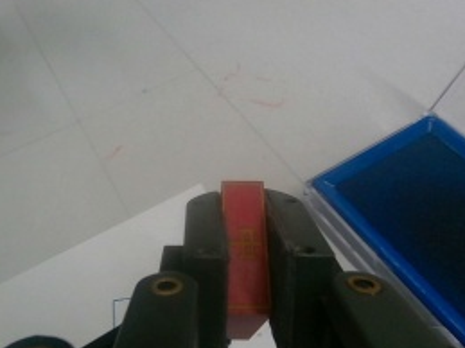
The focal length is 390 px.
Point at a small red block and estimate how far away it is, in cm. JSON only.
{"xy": [243, 252], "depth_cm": 9.5}
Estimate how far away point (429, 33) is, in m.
0.276
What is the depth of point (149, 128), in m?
0.250
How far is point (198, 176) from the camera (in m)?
0.225
